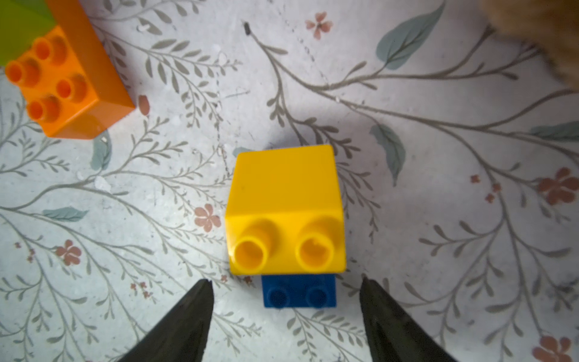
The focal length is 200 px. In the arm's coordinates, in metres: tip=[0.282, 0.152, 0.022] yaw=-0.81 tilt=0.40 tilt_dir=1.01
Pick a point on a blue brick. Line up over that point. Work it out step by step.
Blue brick: at (292, 290)
Going straight down, the gripper lands at: (288, 293)
Error right in the picture ≈ 0.003 m
Error up in the picture ≈ 0.009 m
Picture right, in the arm's axes = (cos(yaw), sin(yaw)) = (cos(-0.81), sin(-0.81)) = (0.689, -0.724)
Picture up, in the arm's axes = (-sin(yaw), cos(yaw)) = (0.724, 0.689)
Move = error right × picture right + error up × picture up = 0.003 × (0.689, -0.724) + 0.009 × (0.724, 0.689) = (0.009, 0.004) m
Goal = tip + move = (0.282, 0.152) + (0.009, 0.004) = (0.291, 0.156) m
Length of the move = √(0.009² + 0.004²) = 0.010 m
Lined up before the move (within 0.02 m)? 0.010 < 0.02, so yes
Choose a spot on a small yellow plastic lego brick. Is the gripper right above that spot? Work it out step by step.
Small yellow plastic lego brick: at (284, 214)
Going straight down, the gripper lands at: (288, 293)
Error right in the picture ≈ 0.001 m
Error up in the picture ≈ 0.042 m
Picture right, in the arm's axes = (cos(yaw), sin(yaw)) = (cos(-0.81), sin(-0.81)) = (0.689, -0.724)
Picture up, in the arm's axes = (-sin(yaw), cos(yaw)) = (0.724, 0.689)
Move = error right × picture right + error up × picture up = 0.001 × (0.689, -0.724) + 0.042 × (0.724, 0.689) = (0.031, 0.028) m
Goal = tip + move = (0.282, 0.152) + (0.031, 0.028) = (0.313, 0.180) m
Length of the move = √(0.031² + 0.028²) = 0.042 m
Lined up (within 0.02 m)? 0.042 ≥ 0.02, so no
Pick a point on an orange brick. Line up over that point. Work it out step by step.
Orange brick: at (65, 76)
Going straight down, the gripper lands at: (288, 293)
Error right in the picture ≈ -0.096 m
Error up in the picture ≈ 0.090 m
Picture right, in the arm's axes = (cos(yaw), sin(yaw)) = (cos(-0.81), sin(-0.81)) = (0.689, -0.724)
Picture up, in the arm's axes = (-sin(yaw), cos(yaw)) = (0.724, 0.689)
Move = error right × picture right + error up × picture up = -0.096 × (0.689, -0.724) + 0.090 × (0.724, 0.689) = (-0.001, 0.132) m
Goal = tip + move = (0.282, 0.152) + (-0.001, 0.132) = (0.281, 0.284) m
Length of the move = √((-0.001)² + 0.132²) = 0.132 m
Lined up before the move (within 0.02 m)? 0.132 ≥ 0.02, so no
